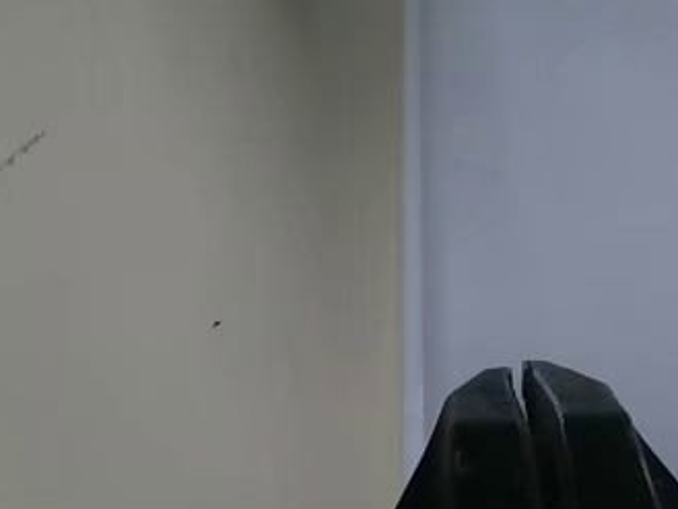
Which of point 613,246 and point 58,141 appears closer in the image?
point 613,246

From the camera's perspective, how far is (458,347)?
108 millimetres

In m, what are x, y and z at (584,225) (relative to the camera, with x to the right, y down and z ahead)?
(0.035, -0.004, 0.115)

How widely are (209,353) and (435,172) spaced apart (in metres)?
0.044

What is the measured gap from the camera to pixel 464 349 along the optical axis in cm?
10.8

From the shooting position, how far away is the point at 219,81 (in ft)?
0.511

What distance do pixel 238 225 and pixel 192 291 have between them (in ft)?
0.044

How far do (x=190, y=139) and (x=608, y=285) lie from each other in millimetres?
79

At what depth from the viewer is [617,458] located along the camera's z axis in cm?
6.8

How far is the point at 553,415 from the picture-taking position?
2.91 inches

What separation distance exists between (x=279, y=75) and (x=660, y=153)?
7.0cm

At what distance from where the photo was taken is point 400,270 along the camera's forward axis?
0.392 feet

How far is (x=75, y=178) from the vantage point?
0.493ft

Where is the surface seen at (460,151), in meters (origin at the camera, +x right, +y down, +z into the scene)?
(0.018, -0.016, 0.123)

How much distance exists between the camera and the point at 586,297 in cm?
10.9

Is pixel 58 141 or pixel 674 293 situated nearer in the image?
pixel 674 293

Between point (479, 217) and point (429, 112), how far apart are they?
2.2 cm

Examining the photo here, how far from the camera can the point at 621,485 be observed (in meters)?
0.065

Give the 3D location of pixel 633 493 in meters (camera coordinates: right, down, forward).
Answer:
(0.024, 0.020, 0.064)

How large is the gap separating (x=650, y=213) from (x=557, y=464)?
59 mm
